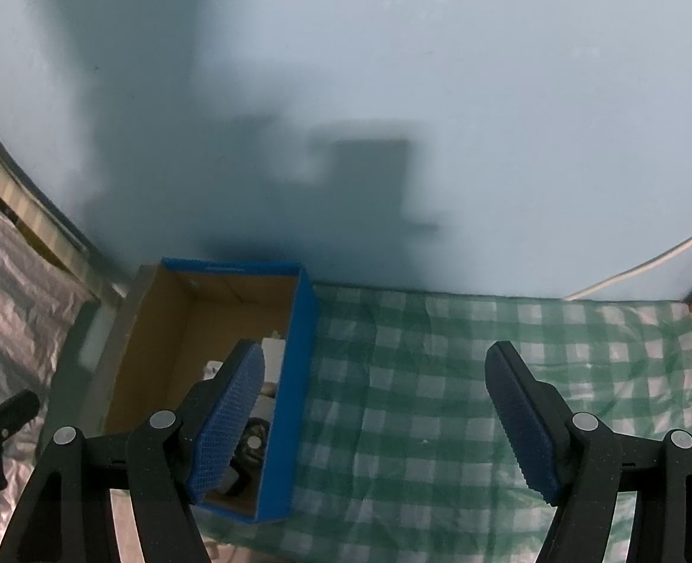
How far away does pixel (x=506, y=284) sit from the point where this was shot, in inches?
About 18.9in

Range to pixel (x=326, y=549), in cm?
About 36.3cm

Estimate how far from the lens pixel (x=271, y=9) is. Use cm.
About 22.9cm

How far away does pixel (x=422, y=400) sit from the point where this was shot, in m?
About 0.452m

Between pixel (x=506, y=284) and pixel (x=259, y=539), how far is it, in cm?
About 48.0cm

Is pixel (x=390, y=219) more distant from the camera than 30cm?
Yes

